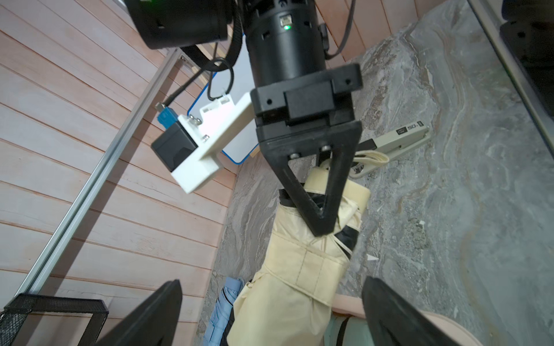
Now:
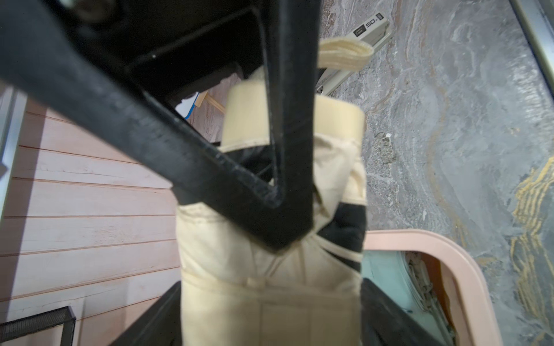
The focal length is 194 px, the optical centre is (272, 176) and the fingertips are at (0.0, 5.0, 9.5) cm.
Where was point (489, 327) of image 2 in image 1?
out of view
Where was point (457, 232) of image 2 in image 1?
[492, 341]
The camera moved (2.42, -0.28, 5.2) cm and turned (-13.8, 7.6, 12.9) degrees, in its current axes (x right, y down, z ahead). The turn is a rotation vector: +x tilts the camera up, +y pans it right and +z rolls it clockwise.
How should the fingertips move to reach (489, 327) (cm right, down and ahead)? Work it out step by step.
Same point in image 1: out of view, so can't triangulate
Depth by eye ≈ 11.3 cm
Right of the camera ≈ 12.7 cm
Down from the camera ≈ 8.2 cm
From the fingertips = (right, down, depth) − fingertips = (12.7, 8.2, 11.3) − (0.0, 5.0, 9.5) = (12.7, 3.2, 1.8) cm
Is that point where the fingertips would close? no
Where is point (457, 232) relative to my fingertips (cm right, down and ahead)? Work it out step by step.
Same point in image 1: (492, 341)
Lens distortion: small
Without the rotation = (492, 341) rotated by (13.8, -7.6, -12.9) degrees = (439, 223)
Shift in x = 439 − 457 = -18 px
Pixels from centre = 439 − 272 = 167 px
Depth = (focal length × move right − pixels from centre × move ahead) ÷ shift = (194 × 2.42 − 167 × 5.2) ÷ (-18) = (469.48 − 868.4) ÷ (-18) = -398.92 ÷ (-18) = 22.2 cm
Right of the camera ≈ 21.3 cm
Down from the camera ≈ 5.9 cm
From the fingertips = (right, down, depth) − fingertips = (21.3, 5.9, 22.2) − (0.0, 5.0, 9.5) = (21.3, 0.9, 12.7) cm
Is that point where the fingertips would close? no
